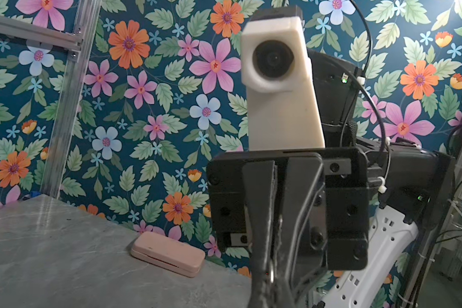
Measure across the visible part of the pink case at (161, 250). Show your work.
Real size ≈ 16.5 cm
Edge pixels: (134, 241), (201, 265)
Size in the image = √((201 − 134)² + (265 − 241)²) = 71 px
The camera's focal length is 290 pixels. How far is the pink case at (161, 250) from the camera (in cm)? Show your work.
Distance from the camera = focal length × real size ÷ size in the image = 290 × 16.5 ÷ 71 = 67.4 cm
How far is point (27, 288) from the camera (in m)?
0.50
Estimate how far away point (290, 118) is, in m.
0.18
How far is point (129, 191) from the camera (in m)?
0.82
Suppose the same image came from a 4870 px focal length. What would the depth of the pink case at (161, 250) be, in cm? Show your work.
Distance from the camera = focal length × real size ÷ size in the image = 4870 × 16.5 ÷ 71 = 1131.8 cm
